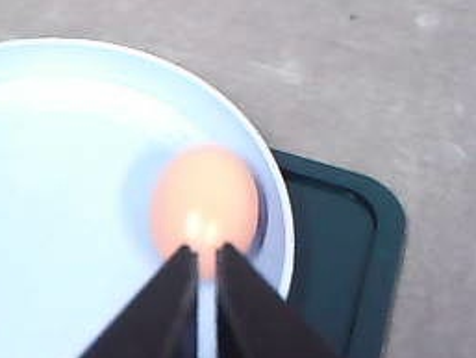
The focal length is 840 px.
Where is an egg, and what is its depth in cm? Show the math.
Position in the image: (206, 191)
Edges: (156, 184), (254, 233)
Size in the image = sqrt((254 - 156)^2 + (233 - 184)^2) = 110 px
Physical size ≈ 4.3 cm
Distance from the camera = focal length * physical size / size in the image = 840 * 4.3 / 110 = 32.8 cm
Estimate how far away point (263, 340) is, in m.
0.09
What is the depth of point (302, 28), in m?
0.46
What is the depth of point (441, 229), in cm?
36.9
